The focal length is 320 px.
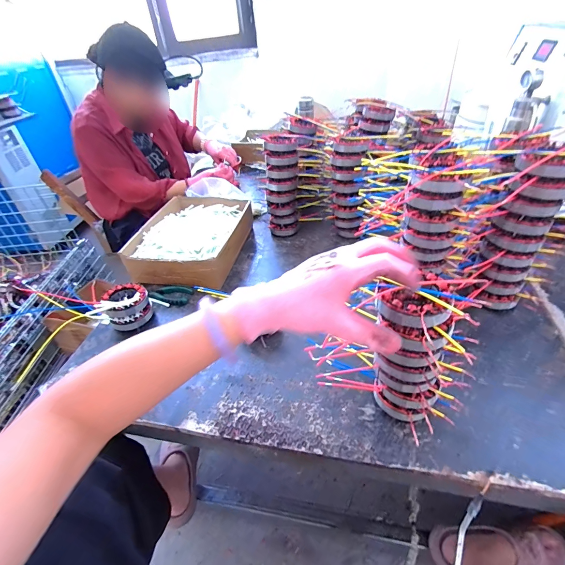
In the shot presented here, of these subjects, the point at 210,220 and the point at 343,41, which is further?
the point at 343,41

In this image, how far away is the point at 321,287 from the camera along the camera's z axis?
27.7 cm

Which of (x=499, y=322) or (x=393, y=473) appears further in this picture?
(x=393, y=473)

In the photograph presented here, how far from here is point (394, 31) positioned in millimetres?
1608

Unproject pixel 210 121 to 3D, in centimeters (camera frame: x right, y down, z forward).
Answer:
(-37.1, -83.0, 163.8)

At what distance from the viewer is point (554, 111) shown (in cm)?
67.0

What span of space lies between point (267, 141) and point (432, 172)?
0.43 meters

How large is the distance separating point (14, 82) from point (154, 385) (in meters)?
2.19

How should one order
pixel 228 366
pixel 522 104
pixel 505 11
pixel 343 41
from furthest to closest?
1. pixel 343 41
2. pixel 505 11
3. pixel 522 104
4. pixel 228 366

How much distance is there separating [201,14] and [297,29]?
51.4cm

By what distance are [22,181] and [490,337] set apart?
2.39 meters

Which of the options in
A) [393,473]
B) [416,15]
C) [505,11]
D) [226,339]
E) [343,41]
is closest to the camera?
[226,339]

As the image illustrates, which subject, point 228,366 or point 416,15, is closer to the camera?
point 228,366

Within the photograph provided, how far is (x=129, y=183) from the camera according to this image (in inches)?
42.33

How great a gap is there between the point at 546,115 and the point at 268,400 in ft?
2.76

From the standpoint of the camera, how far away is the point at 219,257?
73.2 centimetres

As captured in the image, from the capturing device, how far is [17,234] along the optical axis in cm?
141.4

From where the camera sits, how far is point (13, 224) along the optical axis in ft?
4.56

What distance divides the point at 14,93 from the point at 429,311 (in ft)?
7.55

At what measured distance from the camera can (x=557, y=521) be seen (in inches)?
30.50

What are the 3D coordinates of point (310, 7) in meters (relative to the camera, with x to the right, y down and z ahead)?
(0.147, -1.453, 1.674)

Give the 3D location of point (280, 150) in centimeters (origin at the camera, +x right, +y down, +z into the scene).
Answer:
(-0.4, -33.0, 79.6)

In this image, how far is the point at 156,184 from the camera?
106.0 cm
